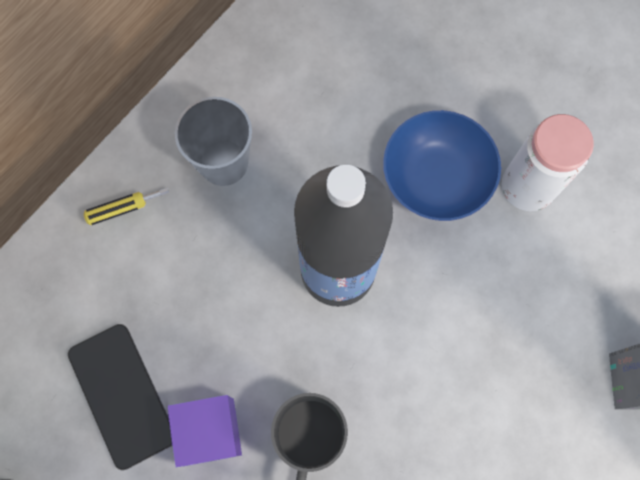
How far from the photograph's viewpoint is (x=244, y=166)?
2.971 ft

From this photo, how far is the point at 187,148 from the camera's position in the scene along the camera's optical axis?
0.888 metres

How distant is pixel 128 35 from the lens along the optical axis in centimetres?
101.2

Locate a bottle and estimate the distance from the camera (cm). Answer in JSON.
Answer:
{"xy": [341, 233], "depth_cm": 65.2}

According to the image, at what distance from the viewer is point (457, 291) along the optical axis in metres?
0.905

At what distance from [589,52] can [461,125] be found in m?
0.208

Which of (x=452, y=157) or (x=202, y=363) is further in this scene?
(x=452, y=157)

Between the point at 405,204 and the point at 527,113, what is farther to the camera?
the point at 527,113

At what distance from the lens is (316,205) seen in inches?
25.61

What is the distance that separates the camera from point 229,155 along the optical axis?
3.100 feet

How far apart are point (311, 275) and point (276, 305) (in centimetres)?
12.5

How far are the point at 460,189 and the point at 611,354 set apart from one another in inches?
10.04

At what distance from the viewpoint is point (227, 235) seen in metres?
0.923

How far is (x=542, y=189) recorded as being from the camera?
0.849 m

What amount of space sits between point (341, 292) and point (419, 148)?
0.759 ft

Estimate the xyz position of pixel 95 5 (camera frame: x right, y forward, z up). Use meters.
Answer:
(-0.264, 0.912, 0.275)

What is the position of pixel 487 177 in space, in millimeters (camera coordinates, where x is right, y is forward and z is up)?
(198, 917, 74)

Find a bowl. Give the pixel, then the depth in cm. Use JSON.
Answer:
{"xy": [442, 165], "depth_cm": 94.1}
